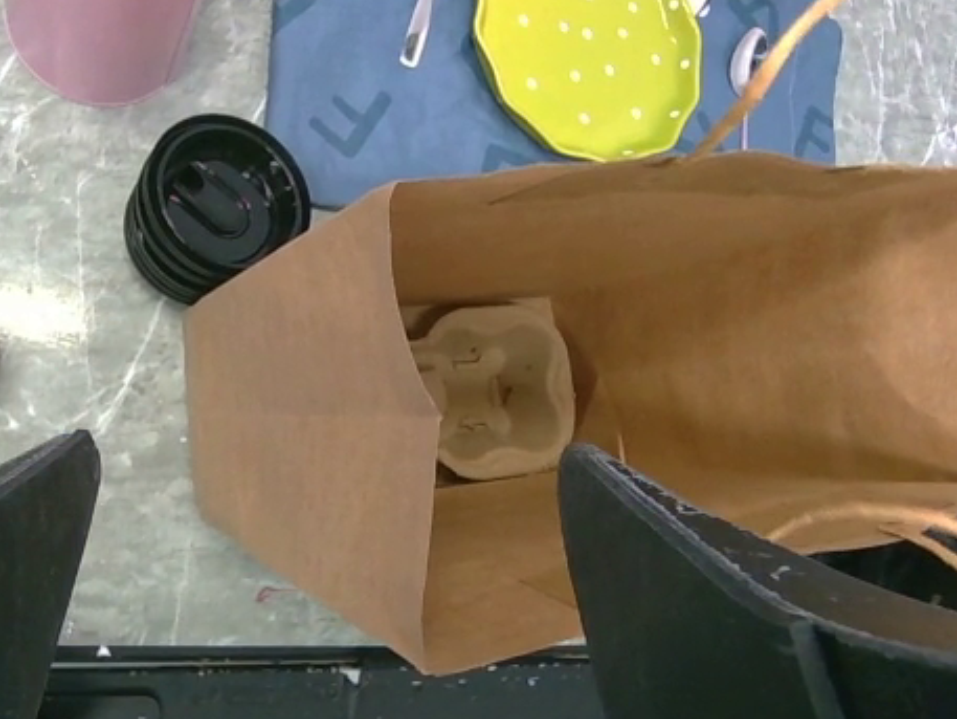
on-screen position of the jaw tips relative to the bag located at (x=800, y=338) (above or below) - below
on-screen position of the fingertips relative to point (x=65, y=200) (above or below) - below
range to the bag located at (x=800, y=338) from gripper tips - 319 mm
